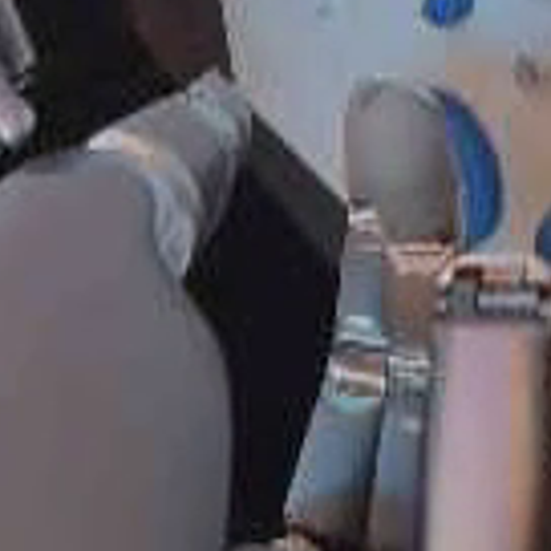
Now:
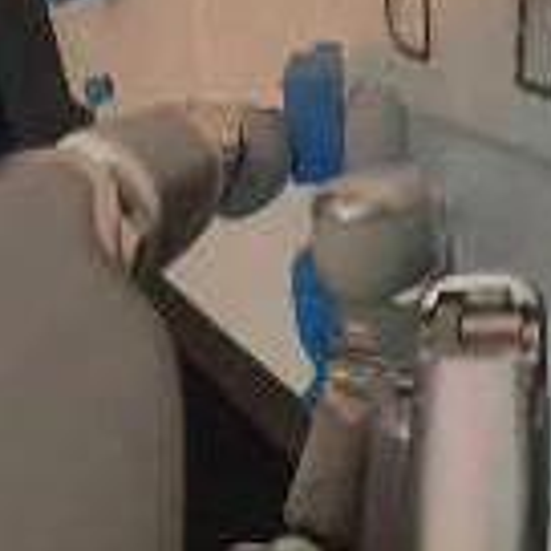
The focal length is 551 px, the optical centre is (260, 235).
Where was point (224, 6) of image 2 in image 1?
out of view
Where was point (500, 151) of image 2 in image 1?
out of view
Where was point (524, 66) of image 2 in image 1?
out of view
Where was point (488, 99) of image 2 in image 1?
out of view
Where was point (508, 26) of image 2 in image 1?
out of view
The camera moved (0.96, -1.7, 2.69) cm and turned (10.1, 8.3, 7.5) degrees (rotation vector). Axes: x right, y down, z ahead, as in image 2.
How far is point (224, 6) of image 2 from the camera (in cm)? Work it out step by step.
Same point in image 1: out of view, so can't triangulate
Depth by eye ≈ 20.4 cm
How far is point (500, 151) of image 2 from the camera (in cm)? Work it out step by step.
Same point in image 1: out of view, so can't triangulate
Depth by eye ≈ 14.4 cm
